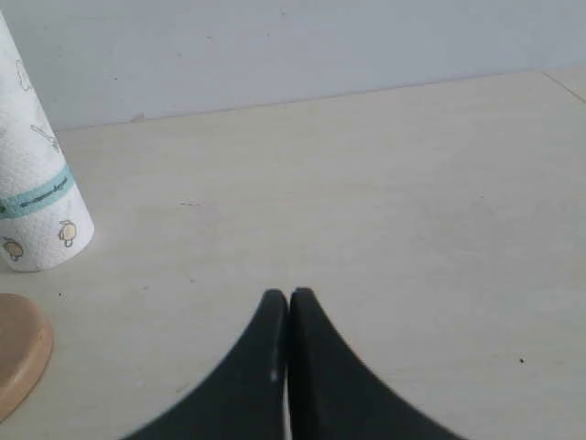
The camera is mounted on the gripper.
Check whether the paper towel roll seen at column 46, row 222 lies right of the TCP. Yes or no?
no
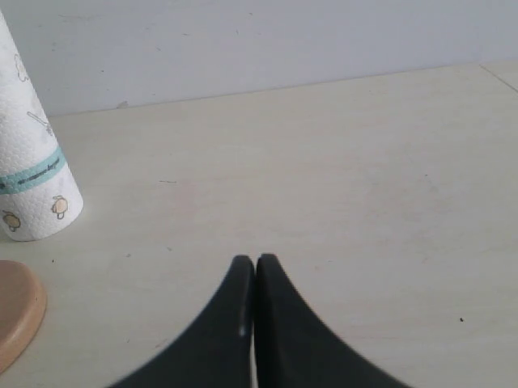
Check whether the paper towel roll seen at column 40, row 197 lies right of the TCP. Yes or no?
no
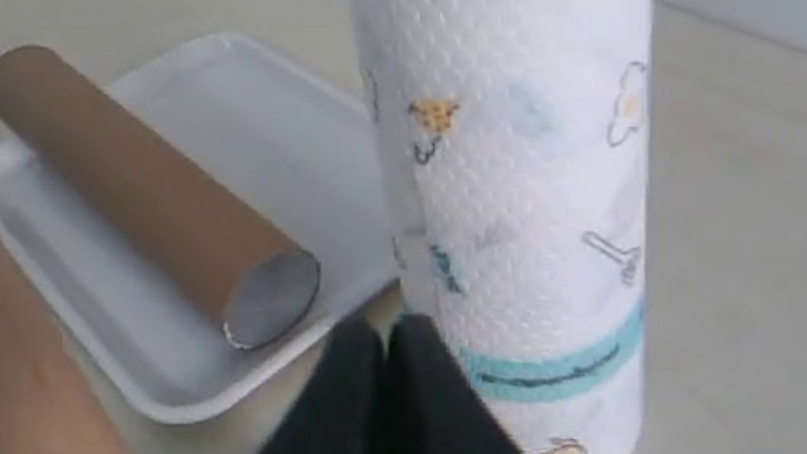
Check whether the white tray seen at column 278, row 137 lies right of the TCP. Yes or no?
no
